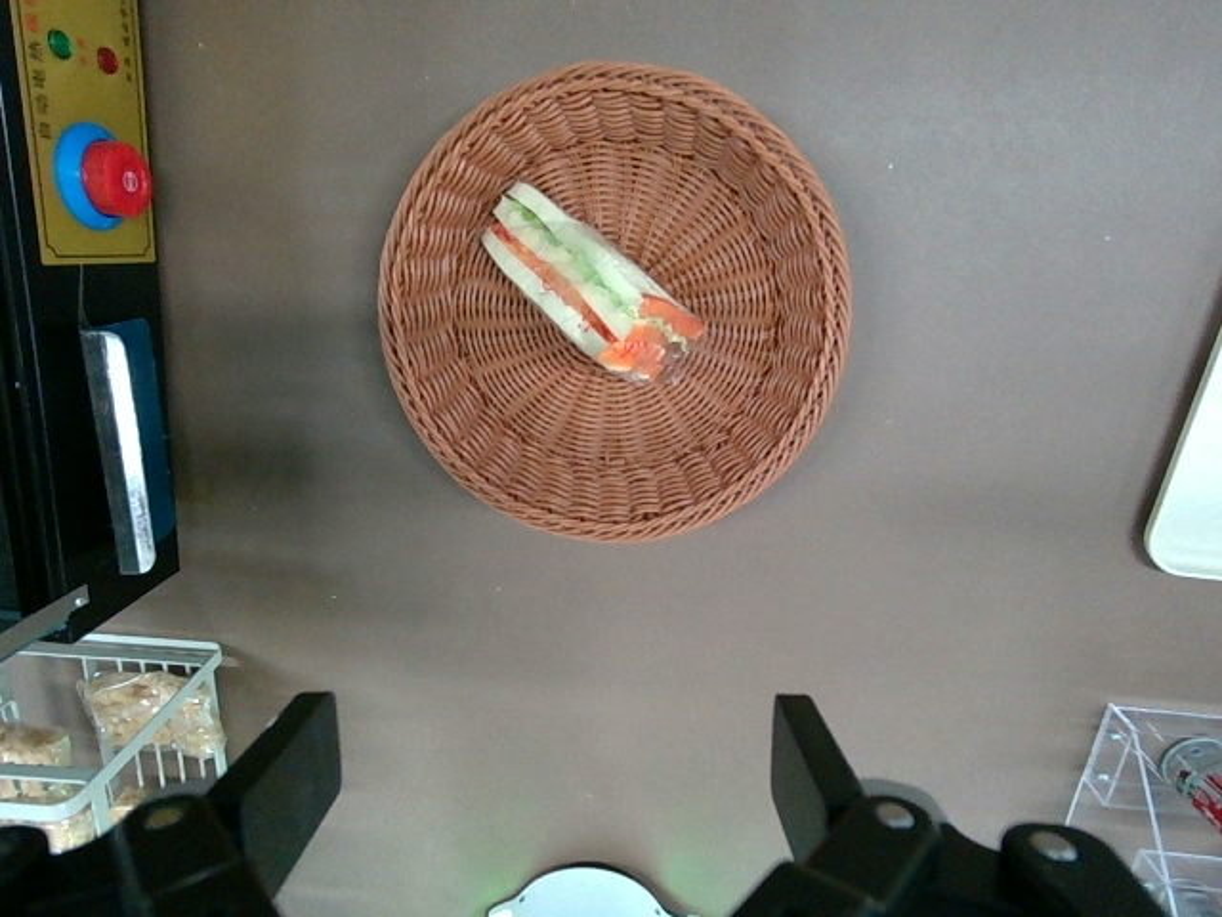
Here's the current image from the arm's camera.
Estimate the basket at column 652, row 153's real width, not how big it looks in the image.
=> 28.8 centimetres.
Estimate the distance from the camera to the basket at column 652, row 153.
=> 46.5 centimetres.
